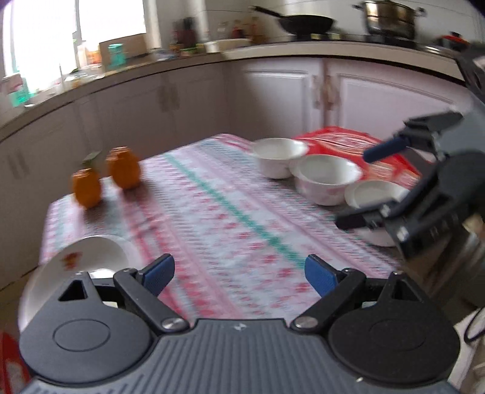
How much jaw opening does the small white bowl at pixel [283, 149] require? The small white bowl at pixel [283, 149] measures 8.1 cm across.
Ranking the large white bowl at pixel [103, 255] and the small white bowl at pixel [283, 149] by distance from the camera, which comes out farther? Comparing the small white bowl at pixel [283, 149] and the large white bowl at pixel [103, 255], the more distant object is the small white bowl.
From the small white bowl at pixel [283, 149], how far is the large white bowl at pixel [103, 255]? The actual distance between the small white bowl at pixel [283, 149] and the large white bowl at pixel [103, 255] is close to 39.0 cm.
